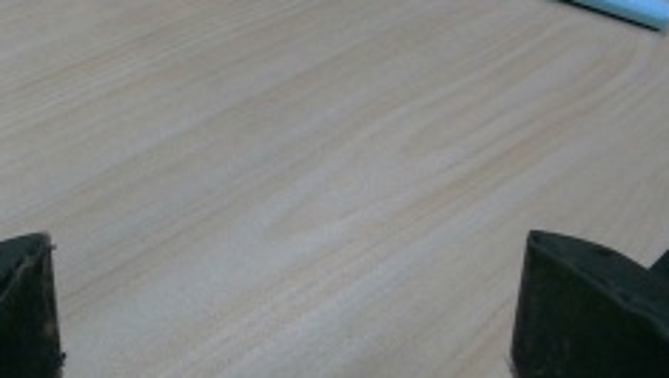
Query: Which is further into the scene, point 405,234 or point 630,27? Tell me briefly.
Result: Point 630,27, by depth.
Query: Which of point 459,370 and point 9,15 is the camera farther from? Tell me briefly.
Result: Point 9,15 is more distant.
Query: What's the depth to point 382,214 (centimeters)? Tell me briefly.
Result: Estimated at 17.0 cm.
Query: How far are point 459,370 and point 169,376 from each other (centimeters)? Tell me briefly.
Result: Just about 6.6 cm.
